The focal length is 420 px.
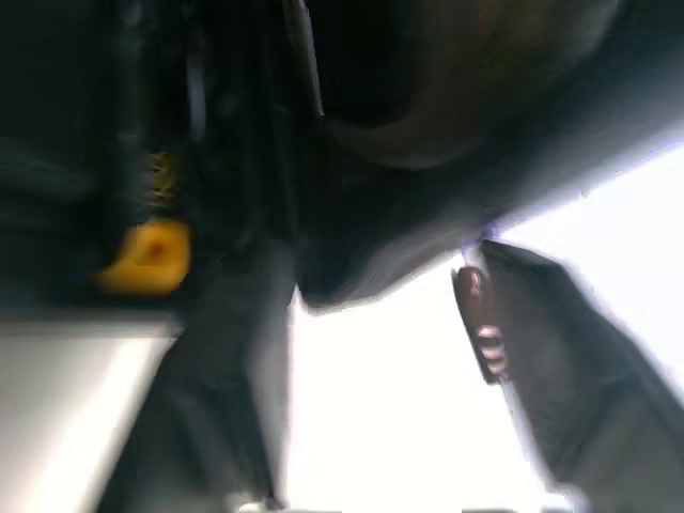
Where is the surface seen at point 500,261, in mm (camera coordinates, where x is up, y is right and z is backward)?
(-1, 30, -80)

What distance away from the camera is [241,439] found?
61 millimetres

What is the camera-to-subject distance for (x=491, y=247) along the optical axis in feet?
0.274

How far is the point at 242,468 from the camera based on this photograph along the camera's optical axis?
0.062m

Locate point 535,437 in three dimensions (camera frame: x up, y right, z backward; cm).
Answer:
(-3.1, 3.3, -7.2)

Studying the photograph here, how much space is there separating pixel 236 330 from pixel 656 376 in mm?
61

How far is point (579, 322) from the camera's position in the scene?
0.215 ft

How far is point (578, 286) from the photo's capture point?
69mm

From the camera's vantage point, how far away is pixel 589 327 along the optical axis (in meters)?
0.064

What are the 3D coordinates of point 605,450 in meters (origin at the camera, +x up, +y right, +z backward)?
(-0.028, 0.038, -0.060)

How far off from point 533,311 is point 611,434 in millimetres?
21

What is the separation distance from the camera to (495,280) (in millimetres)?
81

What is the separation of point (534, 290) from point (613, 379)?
0.018 metres

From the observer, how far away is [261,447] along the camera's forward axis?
0.202 ft

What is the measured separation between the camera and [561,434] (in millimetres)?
66
